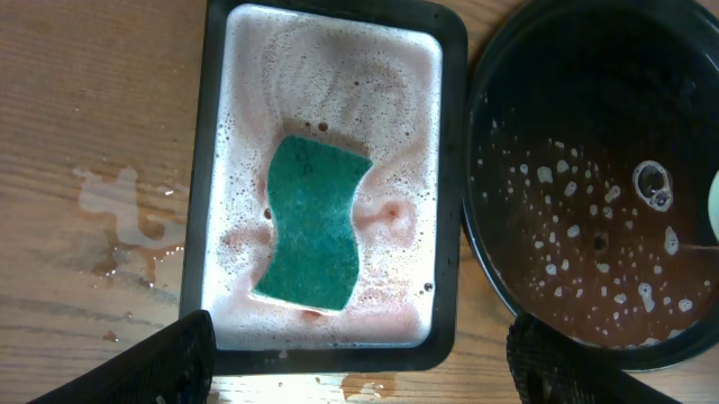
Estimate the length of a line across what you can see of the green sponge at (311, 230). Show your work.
True size ≈ 12.1 cm
Edges: (303, 304), (322, 144)
Size in pixels = √((322 − 303)² + (304 − 144)²) = 161 px
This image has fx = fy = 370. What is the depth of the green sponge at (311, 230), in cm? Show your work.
Distance = focal length × true size / size in pixels = 370 × 12.1 / 161 = 27.8 cm
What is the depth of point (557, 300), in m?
0.324
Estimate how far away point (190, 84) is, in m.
0.271
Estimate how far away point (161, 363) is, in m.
0.071
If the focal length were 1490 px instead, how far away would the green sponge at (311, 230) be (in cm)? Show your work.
Distance = focal length × true size / size in pixels = 1490 × 12.1 / 161 = 112.0 cm
